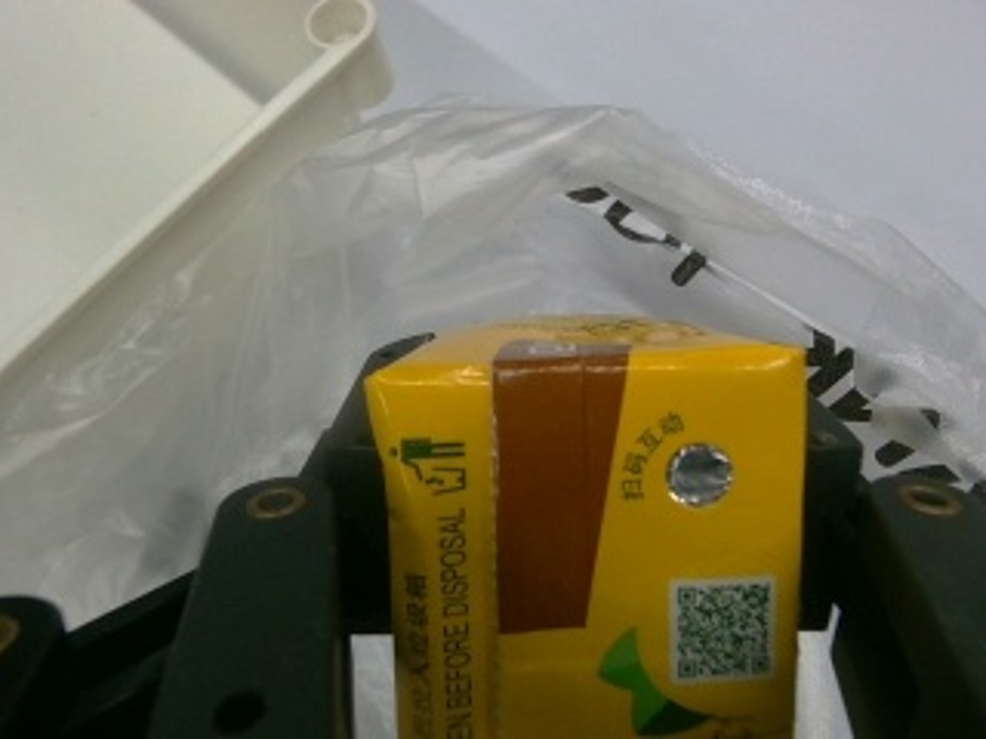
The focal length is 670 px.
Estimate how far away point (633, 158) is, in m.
0.165
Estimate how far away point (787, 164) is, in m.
0.241
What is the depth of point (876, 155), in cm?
23.8
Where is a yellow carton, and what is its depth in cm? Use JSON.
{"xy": [593, 435], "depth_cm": 6.8}
